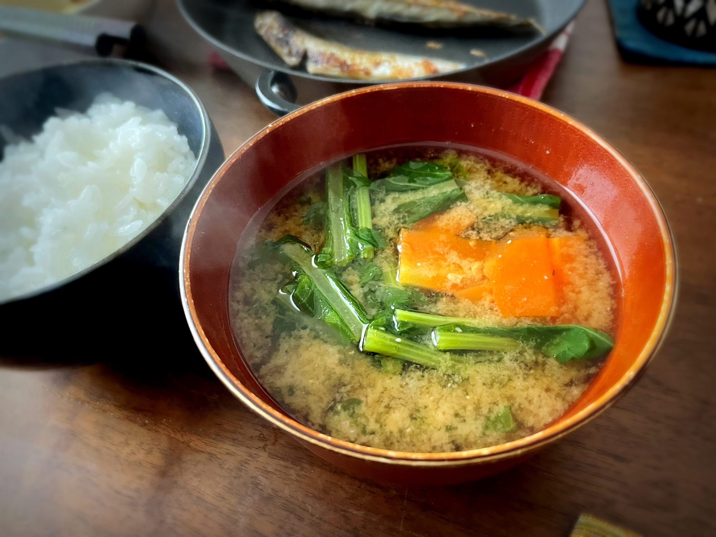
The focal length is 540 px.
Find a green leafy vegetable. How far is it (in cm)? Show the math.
Position in the image: (535, 337)
Edge pixels: (433, 334), (613, 344)
Apparent size = √((613 - 433)² + (344 - 334)²) = 180 px
Physical size ≈ 4.4 cm
Distance from the camera = focal length × physical size / apparent size = 540 × 4.4 / 180 = 13.2 cm
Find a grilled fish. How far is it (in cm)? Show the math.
Position in the image: (340, 53)
Edge pixels: (256, 30), (464, 66)
Apparent size = √((464 - 256)² + (66 - 30)²) = 211 px
Physical size ≈ 8.3 cm
Distance from the camera = focal length × physical size / apparent size = 540 × 8.3 / 211 = 21.2 cm
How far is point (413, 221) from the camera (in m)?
0.156
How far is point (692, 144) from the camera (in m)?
0.191
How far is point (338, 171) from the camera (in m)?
0.162
